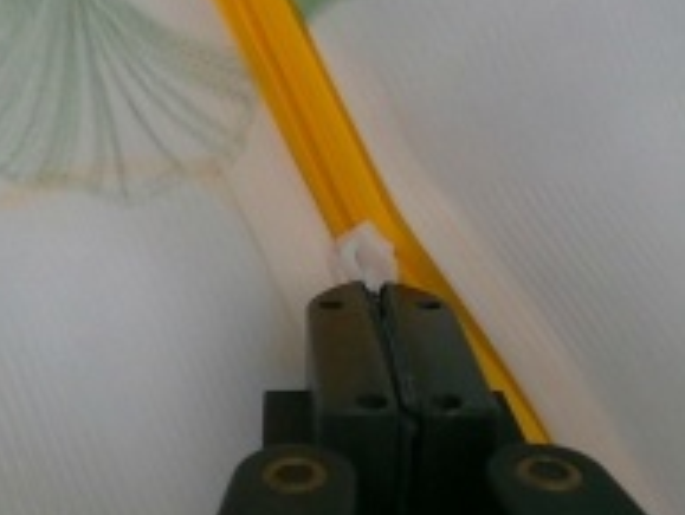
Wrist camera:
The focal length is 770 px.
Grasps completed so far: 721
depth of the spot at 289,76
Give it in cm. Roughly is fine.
13 cm

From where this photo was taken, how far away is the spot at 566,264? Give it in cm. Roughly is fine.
13 cm

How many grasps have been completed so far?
So far, 721 grasps have been completed.

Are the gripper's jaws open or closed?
Closed, or very nearly

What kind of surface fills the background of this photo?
Pale, ribbed fabric-like material

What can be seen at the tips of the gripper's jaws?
A small, whitish, translucent piece is at the tips of the jaws, in front of a yellow-orange strip.

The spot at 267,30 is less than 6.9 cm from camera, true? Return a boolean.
false

